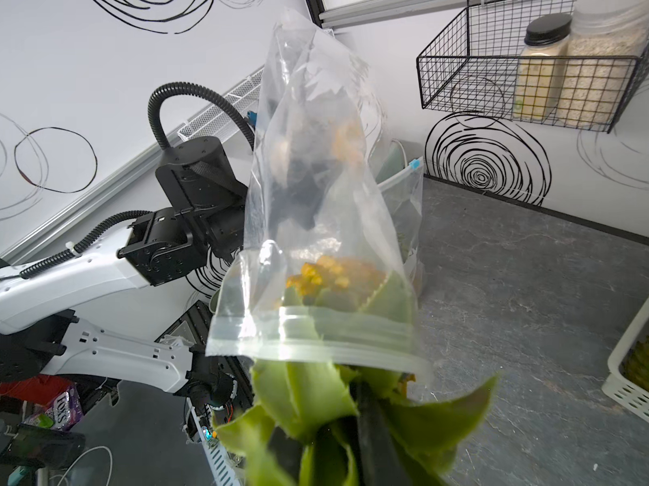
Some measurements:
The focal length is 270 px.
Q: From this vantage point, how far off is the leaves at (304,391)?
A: It's roughly 6.6 centimeters from the lens.
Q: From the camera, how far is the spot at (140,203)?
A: 65.3 centimeters.
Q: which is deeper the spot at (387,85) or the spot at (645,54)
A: The more distant is the spot at (387,85).
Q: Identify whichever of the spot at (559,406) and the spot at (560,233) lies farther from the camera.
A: The spot at (560,233) lies farther out.
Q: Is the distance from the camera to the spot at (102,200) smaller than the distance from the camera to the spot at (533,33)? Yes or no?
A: no
